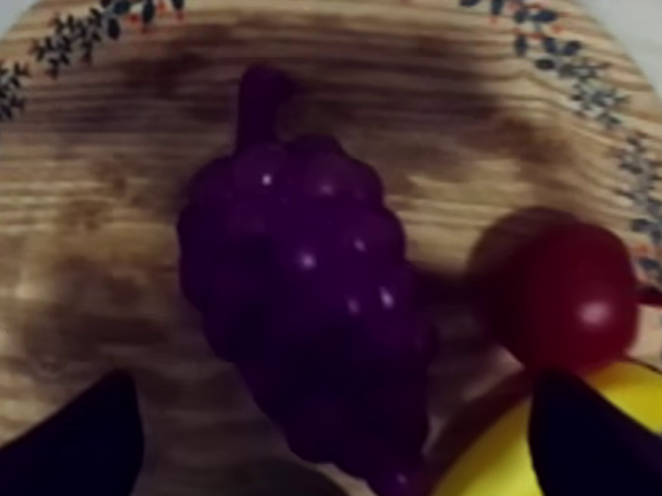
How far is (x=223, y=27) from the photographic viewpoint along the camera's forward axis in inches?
7.64

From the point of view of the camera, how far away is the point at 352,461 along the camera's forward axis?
16.2 cm

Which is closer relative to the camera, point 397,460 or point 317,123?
point 397,460

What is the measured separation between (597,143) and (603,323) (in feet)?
0.226

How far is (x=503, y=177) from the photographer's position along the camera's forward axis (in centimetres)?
19.8

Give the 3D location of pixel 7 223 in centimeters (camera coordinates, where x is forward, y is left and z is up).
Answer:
(19.8, 11.5, 0.9)

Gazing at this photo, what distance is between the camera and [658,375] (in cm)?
17.7

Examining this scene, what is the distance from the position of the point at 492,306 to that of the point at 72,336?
5.55 inches

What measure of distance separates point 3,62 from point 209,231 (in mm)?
112

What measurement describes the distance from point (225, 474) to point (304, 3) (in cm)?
16.2

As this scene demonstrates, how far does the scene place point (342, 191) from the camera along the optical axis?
0.154m

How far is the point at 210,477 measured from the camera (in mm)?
203

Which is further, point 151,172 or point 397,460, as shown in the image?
point 151,172

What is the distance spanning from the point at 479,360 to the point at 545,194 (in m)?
0.059

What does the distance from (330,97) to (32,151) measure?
0.345 ft

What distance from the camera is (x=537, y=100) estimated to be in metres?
0.193

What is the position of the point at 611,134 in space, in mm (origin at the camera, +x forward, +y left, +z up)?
(192, -95, 39)

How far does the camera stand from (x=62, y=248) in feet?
0.658

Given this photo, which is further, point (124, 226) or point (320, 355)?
point (124, 226)

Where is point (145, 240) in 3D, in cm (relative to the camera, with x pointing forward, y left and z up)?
(20.1, 6.2, 0.2)

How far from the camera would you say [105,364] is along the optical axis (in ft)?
0.664
